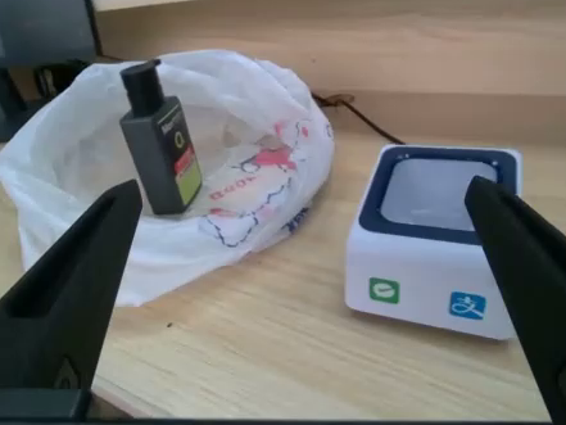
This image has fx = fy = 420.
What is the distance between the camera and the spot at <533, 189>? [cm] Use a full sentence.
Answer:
In camera coordinates, the spot at <533, 189> has a depth of 36.0 centimetres.
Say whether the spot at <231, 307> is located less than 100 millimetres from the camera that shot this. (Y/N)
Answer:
N
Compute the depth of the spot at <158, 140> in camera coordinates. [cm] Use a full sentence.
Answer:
The spot at <158, 140> lies at roughly 36.9 centimetres from the camera.
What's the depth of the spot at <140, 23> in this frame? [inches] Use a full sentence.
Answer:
The spot at <140, 23> sits 27.9 inches from the camera.
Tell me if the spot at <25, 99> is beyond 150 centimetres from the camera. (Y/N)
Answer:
N
